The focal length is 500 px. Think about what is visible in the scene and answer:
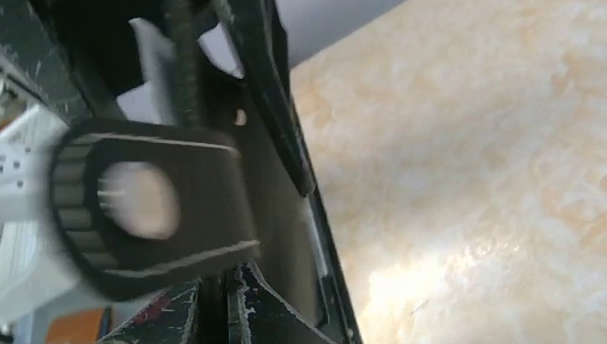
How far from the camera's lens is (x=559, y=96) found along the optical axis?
48.7 cm

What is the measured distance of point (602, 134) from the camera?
0.45m

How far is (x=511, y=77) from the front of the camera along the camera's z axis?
51.9 centimetres

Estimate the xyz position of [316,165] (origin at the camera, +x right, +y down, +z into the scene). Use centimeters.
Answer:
(1.3, -0.8, 58.5)

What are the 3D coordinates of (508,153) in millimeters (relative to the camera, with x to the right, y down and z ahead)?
(185, -16, 483)

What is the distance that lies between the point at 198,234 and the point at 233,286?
2.0cm

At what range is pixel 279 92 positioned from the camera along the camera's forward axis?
149 millimetres

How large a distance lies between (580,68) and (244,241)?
47.9 cm

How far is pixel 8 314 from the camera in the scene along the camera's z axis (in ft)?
2.16

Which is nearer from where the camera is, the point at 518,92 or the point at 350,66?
the point at 518,92

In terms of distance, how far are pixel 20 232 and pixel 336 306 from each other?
1.977 ft

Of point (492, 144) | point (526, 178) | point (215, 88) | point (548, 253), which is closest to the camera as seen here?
point (215, 88)

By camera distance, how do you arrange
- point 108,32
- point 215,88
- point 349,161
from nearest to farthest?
point 215,88, point 108,32, point 349,161

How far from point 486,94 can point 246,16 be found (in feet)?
1.41

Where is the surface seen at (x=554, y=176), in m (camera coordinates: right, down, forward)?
(0.213, 0.004, 0.454)

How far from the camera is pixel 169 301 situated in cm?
9.3

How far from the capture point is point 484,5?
0.58 m

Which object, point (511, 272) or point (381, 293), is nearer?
point (511, 272)

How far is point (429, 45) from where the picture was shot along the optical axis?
589mm

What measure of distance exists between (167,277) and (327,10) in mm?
658

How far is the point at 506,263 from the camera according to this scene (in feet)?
1.43

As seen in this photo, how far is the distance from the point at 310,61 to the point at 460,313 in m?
0.38
